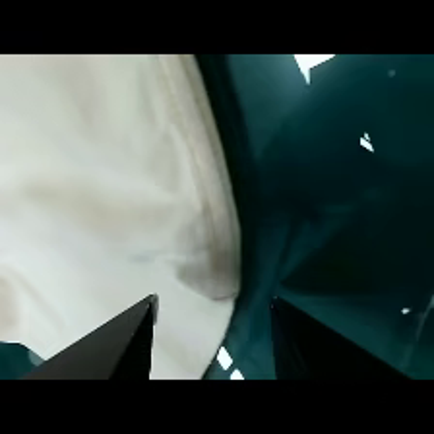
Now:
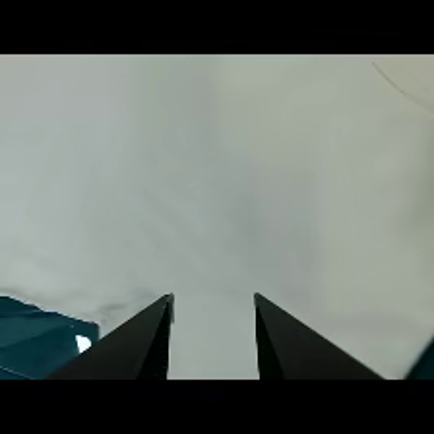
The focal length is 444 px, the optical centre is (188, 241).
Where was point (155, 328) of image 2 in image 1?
on the gripper
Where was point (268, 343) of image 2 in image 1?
on the gripper
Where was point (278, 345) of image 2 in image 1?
on the gripper
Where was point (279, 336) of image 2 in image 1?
on the gripper
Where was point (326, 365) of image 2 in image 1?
on the gripper
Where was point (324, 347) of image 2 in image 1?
on the gripper
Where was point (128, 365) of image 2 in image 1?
on the gripper
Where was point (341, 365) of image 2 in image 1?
on the gripper
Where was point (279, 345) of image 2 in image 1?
on the gripper
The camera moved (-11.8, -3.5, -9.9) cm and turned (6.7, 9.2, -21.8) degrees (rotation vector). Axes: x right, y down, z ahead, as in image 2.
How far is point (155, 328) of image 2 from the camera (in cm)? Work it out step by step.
Same point in image 1: it moves with the camera, so can't triangulate
Depth by eye ≈ 13.6 cm
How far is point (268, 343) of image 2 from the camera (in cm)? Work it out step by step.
Same point in image 1: it moves with the camera, so can't triangulate
Depth by eye ≈ 13.8 cm
